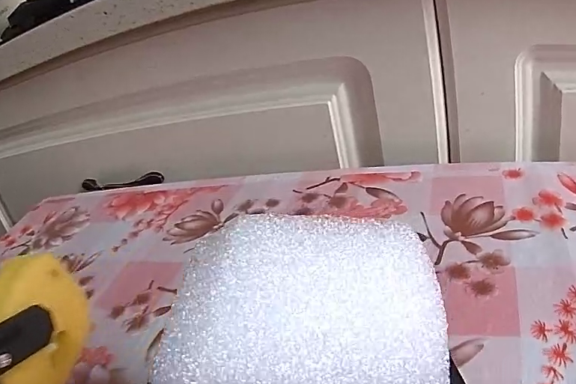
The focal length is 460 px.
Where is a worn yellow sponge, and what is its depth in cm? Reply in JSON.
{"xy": [34, 279], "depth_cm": 18.2}
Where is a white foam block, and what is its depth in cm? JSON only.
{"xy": [300, 364], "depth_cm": 9.0}
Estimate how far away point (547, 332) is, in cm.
21.4
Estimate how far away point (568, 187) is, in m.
0.312
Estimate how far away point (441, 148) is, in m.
0.394
